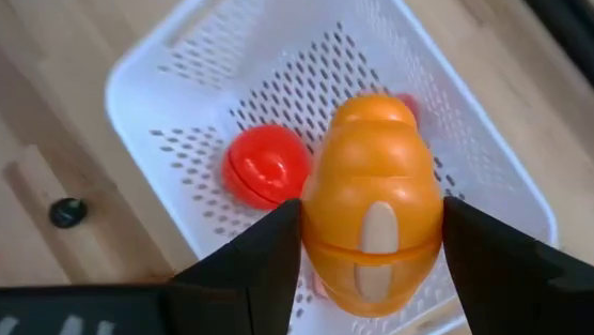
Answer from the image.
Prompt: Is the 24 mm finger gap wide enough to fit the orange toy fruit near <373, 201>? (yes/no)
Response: No.

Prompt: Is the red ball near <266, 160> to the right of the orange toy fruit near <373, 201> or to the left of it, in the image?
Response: Left.

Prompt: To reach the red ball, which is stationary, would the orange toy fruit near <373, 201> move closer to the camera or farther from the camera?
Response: Farther.

